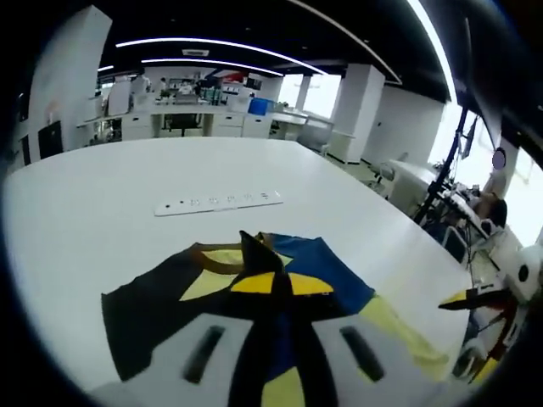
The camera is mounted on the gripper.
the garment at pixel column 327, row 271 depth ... 0.27m
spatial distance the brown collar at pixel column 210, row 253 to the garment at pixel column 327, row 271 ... 0.19m
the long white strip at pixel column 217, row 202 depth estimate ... 0.38m
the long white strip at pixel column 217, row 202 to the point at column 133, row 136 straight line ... 1.93m
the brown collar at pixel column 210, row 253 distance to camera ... 0.25m
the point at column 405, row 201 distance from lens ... 2.03m
